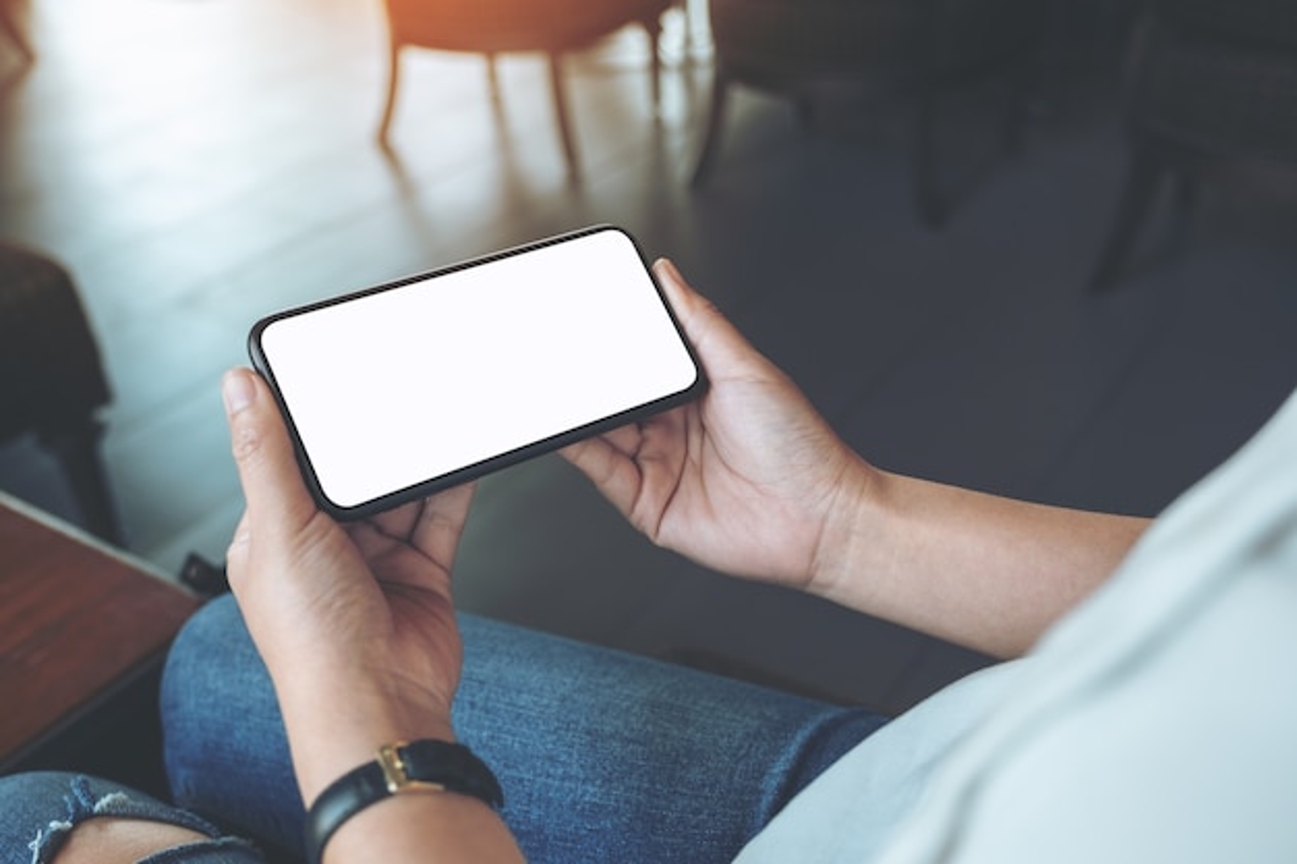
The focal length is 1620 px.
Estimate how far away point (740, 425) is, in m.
0.57
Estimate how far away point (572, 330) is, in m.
0.58
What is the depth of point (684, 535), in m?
0.60
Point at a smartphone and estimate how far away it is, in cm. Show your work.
Position in the image: (473, 367)
Endpoints: (286, 417), (672, 313)
Size in the image = sqrt((672 - 286)**2 + (417 - 313)**2) = 400 px
Real size ~ 14.0 cm
Distance = focal length * real size / size in the image = 1620 * 14.0 / 400 = 56.7 cm
